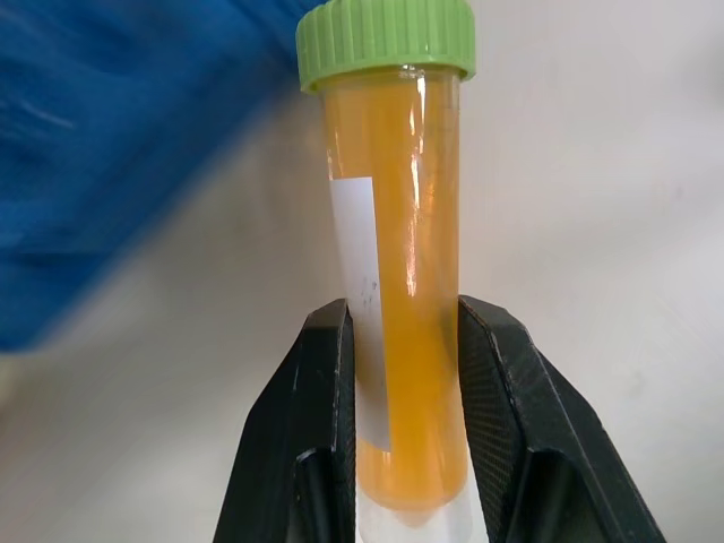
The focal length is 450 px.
From the viewpoint of this photo, the spot at pixel <393, 276> is 8.4 cm away.
As far as I can tell, the spot at pixel <545, 113> is 12.4 cm from the camera.
Straight-line distance, the spot at pixel <658, 180> to the spot at pixel <253, 235>: 11.6 cm.
Between the spot at pixel <631, 396> and the spot at pixel <394, 411>, the one that lies farther from the camera is the spot at pixel <631, 396>.
In camera coordinates, the spot at pixel <258, 205> has a depth of 13.3 cm.
Along the camera's viewing axis, the spot at pixel <253, 235> is 13.4 cm out.
